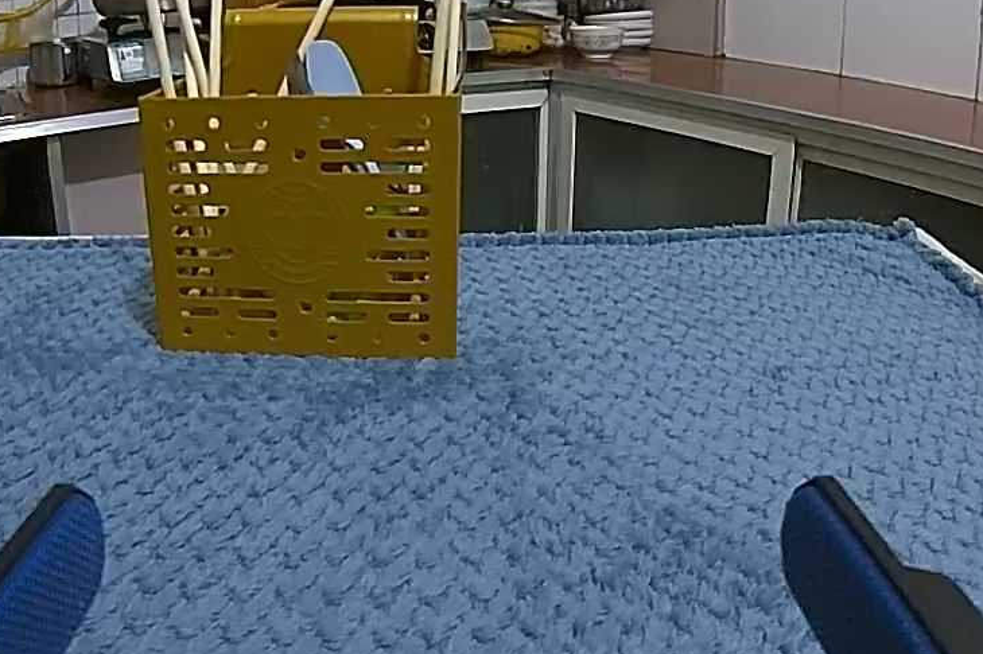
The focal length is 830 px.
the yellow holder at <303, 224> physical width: 5.9 inches
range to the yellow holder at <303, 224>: 15.1 inches
